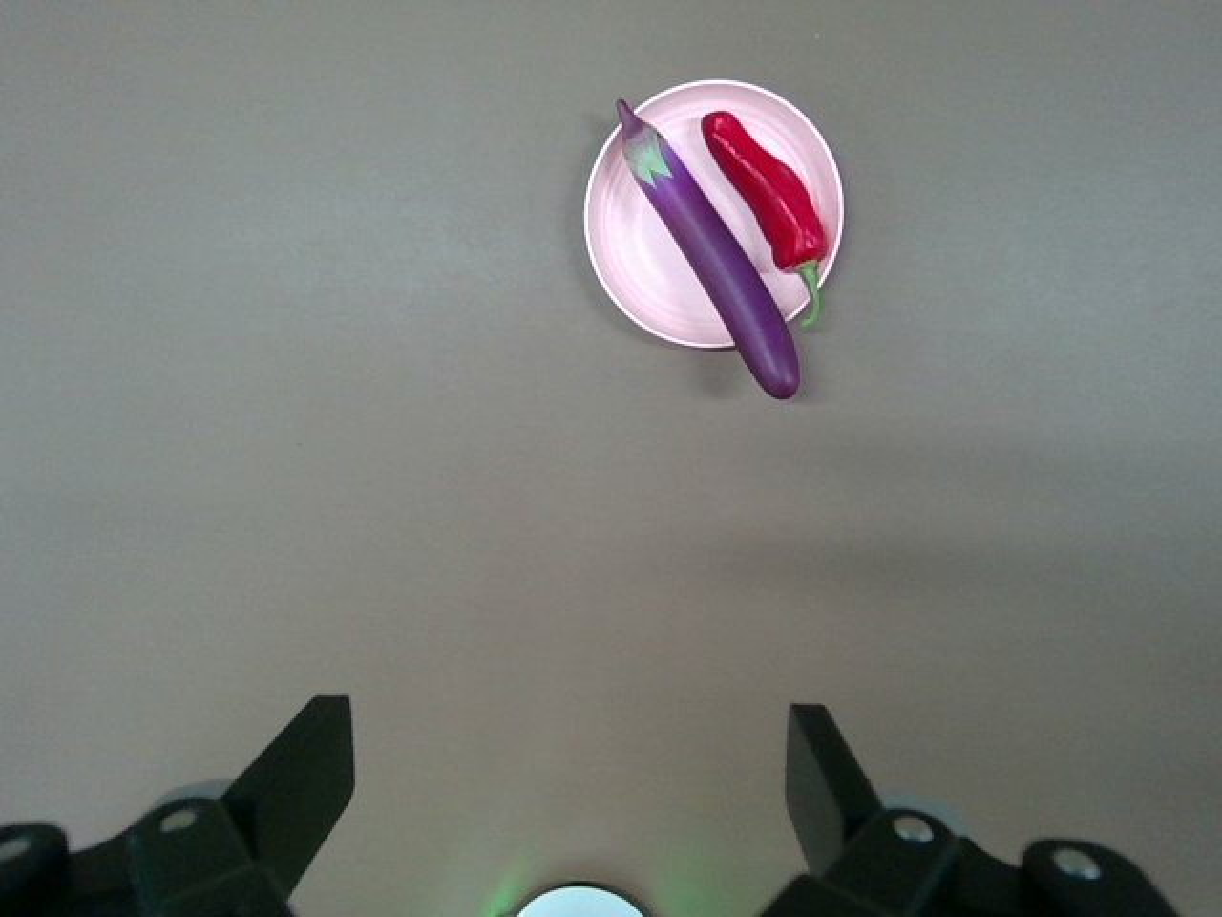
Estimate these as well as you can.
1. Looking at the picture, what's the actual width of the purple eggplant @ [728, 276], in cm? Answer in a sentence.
The purple eggplant @ [728, 276] is roughly 3.6 cm across.
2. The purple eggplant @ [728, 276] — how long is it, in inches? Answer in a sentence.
Lengthwise, the purple eggplant @ [728, 276] comes in at around 9.9 in.
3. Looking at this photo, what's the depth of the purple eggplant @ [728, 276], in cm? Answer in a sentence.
The purple eggplant @ [728, 276] appears at a camera distance of 53.8 cm.
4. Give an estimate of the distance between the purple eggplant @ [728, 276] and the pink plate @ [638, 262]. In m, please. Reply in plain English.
Straight-line distance, the purple eggplant @ [728, 276] to the pink plate @ [638, 262]: 0.089 m.
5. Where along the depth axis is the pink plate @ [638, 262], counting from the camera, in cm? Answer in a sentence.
The camera sees the pink plate @ [638, 262] at a depth of 59.5 cm.
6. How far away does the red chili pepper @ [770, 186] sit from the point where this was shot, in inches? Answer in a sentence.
The depth of the red chili pepper @ [770, 186] is 21.5 in.
